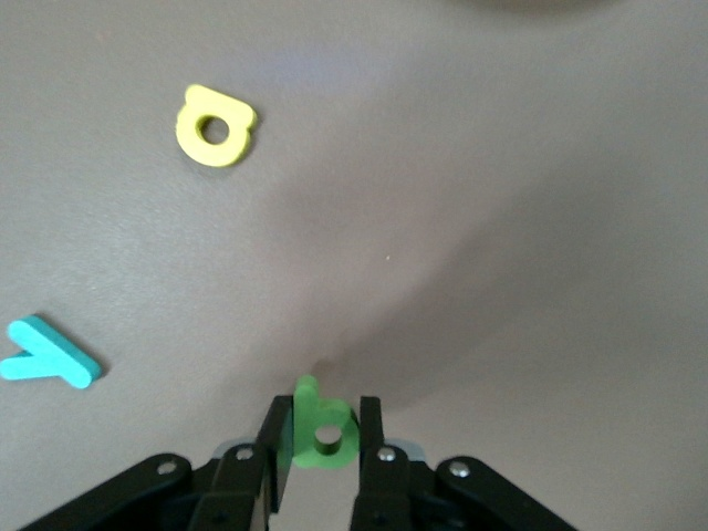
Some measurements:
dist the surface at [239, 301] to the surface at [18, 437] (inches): 4.2
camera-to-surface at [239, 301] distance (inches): 6.6
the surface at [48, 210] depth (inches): 6.2
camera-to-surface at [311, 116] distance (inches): 6.2
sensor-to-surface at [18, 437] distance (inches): 6.7
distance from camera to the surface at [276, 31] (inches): 6.0
